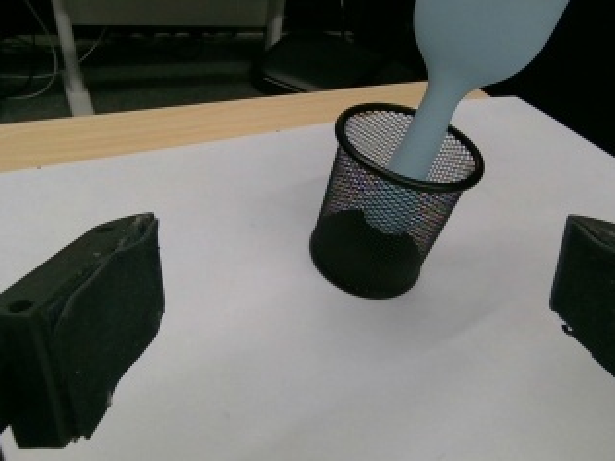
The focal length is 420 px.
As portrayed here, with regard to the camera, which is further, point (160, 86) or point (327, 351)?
point (160, 86)

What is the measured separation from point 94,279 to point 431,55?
0.208 m

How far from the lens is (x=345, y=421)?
219 mm

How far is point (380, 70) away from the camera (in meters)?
0.898

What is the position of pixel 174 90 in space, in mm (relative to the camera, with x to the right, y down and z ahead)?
(-522, -552, 1681)

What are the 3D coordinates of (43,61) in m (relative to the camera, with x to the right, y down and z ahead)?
(-1.018, -0.656, 1.671)

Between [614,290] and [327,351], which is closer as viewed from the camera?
[614,290]

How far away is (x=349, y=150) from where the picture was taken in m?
0.225

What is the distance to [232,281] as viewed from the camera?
27.3cm

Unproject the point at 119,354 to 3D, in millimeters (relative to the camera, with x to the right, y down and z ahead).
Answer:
(-33, 22, 77)

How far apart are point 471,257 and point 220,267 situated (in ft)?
0.634

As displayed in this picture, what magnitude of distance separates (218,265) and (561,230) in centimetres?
31.0

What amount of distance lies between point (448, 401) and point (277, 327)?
0.353 feet

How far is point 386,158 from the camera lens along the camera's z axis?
0.294 metres

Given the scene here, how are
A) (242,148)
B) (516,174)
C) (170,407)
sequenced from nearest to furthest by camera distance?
(170,407) < (242,148) < (516,174)

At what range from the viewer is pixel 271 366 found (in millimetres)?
235

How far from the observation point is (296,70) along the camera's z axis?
3.395 feet

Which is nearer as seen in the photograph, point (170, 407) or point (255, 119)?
point (170, 407)

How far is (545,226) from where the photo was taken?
14.82 inches

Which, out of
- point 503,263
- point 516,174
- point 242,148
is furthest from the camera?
point 516,174

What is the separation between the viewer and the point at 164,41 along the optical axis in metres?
1.973

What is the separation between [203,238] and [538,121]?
48.1 centimetres

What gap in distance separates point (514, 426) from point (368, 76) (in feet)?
2.626
